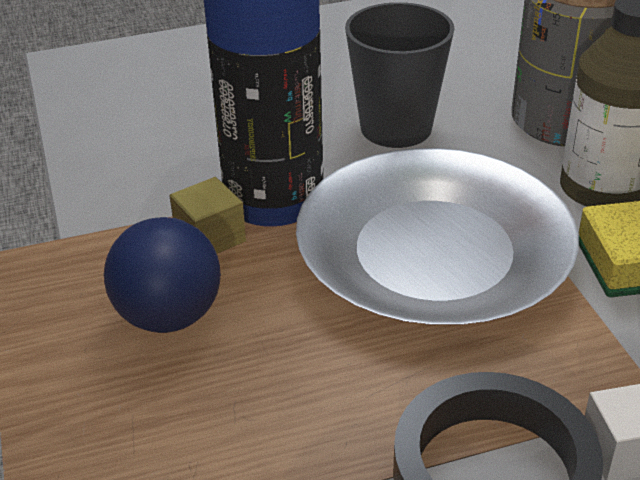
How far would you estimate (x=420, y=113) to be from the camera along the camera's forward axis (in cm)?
71.3

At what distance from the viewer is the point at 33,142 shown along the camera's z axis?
2082mm

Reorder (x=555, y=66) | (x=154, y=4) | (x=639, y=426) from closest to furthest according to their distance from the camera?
(x=639, y=426) < (x=555, y=66) < (x=154, y=4)

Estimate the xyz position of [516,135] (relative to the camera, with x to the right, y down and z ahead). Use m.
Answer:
(0.147, -0.078, 0.742)

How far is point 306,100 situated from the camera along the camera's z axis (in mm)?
613

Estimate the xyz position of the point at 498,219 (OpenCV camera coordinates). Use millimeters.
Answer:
(117, -13, 654)

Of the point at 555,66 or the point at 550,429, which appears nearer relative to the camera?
the point at 550,429

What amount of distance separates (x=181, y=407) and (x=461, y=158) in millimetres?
269

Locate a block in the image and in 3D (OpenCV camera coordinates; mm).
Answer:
(211, 212), at (-67, -17, 618)

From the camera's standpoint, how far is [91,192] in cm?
69.7

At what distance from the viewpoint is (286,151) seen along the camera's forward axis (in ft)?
2.053

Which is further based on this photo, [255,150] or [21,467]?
[255,150]

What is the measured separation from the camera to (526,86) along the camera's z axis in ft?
2.346

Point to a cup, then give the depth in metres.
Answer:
[398, 77], 0.685 metres

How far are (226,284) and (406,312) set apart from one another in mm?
118

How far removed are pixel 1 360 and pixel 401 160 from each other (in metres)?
0.293

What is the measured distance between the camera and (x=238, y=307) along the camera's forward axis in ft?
1.972

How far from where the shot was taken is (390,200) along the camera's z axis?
671 millimetres

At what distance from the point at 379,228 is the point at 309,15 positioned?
0.489 ft
